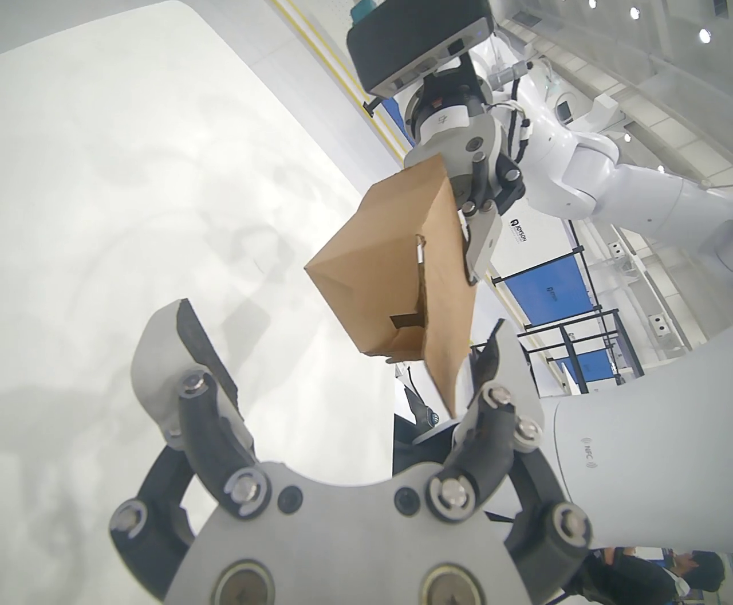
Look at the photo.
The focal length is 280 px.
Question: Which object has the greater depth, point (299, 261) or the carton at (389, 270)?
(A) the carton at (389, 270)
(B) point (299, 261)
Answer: (B)

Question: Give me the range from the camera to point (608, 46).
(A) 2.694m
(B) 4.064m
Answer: (B)

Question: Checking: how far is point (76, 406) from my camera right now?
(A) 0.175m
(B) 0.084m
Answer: (A)

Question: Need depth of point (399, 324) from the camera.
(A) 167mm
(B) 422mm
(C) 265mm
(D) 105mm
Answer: (A)

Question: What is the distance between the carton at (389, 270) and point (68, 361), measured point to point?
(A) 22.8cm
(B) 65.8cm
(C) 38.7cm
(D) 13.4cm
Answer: (A)

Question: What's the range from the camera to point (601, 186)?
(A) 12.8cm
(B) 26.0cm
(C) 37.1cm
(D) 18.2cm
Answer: (C)

